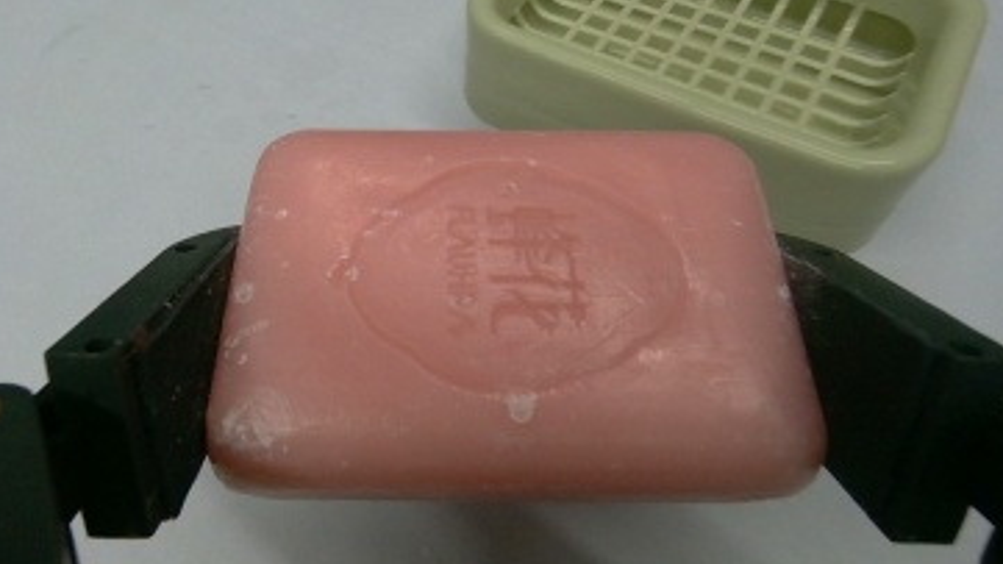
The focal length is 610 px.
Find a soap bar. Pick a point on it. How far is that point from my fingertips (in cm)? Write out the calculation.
Where the fingertips would meet: at (490, 285), depth ≈ 11.2 cm
Soap bar: at (512, 334), depth ≈ 7.3 cm
Forward = object depth − fingertip depth = 7.3 − 11.2 = -3.9 cm
Right of the fingertips ≈ 0.0 cm
Down from the fingertips ≈ 0.3 cm
Total distance = √(forward² + right² + down²) = √((-3.9)² + 0.0² + 0.3²) = 3.9 cm
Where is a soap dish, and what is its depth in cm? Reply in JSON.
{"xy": [668, 18], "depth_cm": 18.2}
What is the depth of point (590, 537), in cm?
12.4
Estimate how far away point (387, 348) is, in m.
0.073
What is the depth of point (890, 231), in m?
0.156
